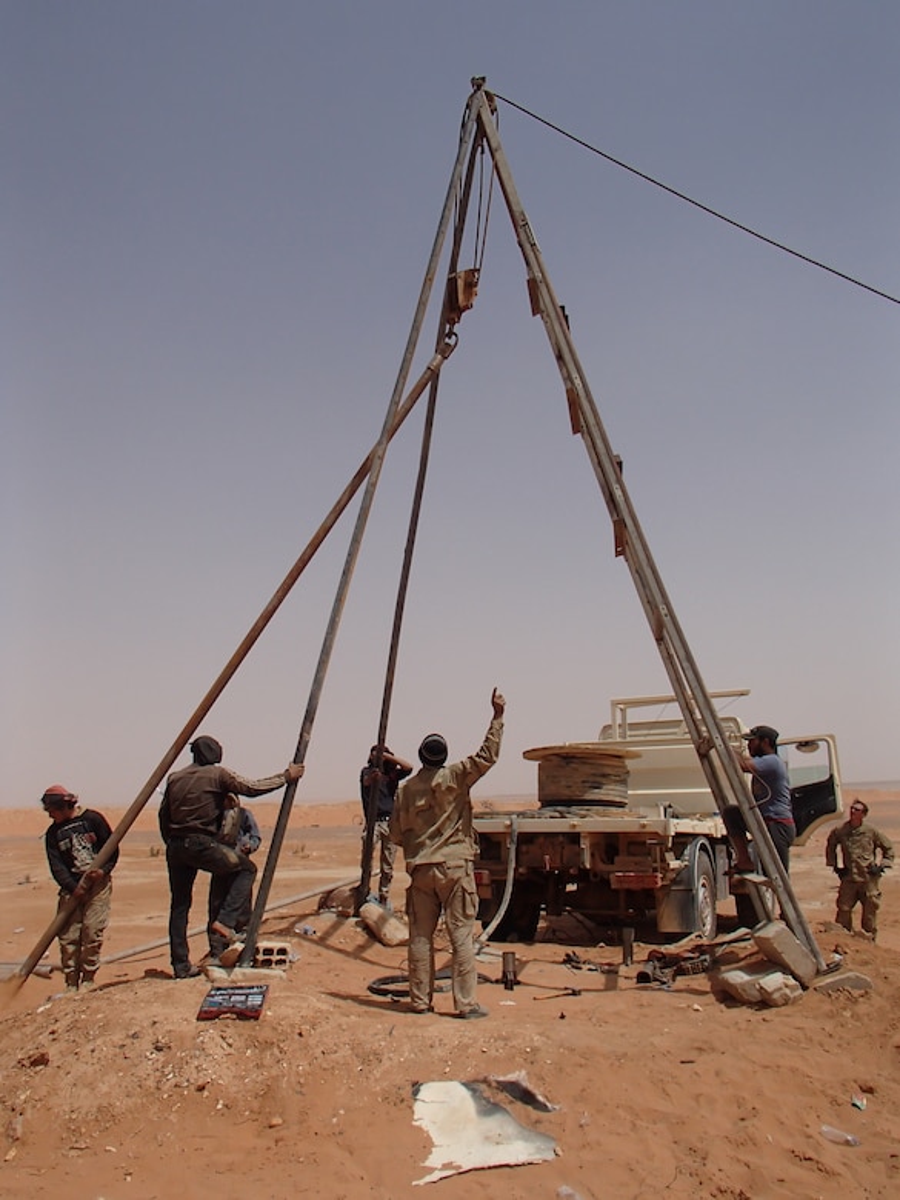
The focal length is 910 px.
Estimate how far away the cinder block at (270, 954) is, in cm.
730.1
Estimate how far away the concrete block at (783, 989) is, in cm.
647.3
